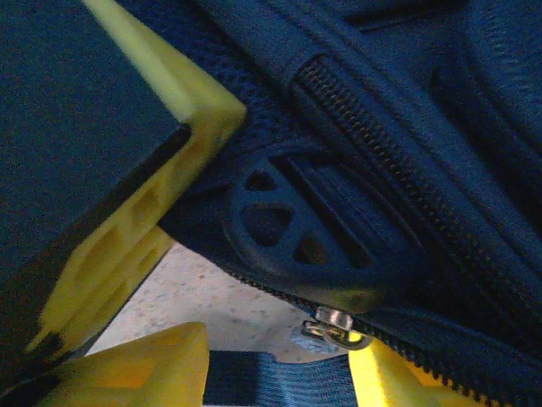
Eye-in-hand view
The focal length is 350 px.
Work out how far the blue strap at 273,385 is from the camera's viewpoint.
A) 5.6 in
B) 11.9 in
A) 5.6 in
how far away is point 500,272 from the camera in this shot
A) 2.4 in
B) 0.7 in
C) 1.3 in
A) 2.4 in
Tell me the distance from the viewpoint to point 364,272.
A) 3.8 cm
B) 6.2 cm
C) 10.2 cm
B) 6.2 cm
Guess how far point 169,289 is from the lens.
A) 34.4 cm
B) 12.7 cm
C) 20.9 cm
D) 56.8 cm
C) 20.9 cm
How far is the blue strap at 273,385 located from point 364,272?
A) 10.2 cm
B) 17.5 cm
A) 10.2 cm
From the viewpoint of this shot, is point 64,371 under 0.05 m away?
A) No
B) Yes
A) No
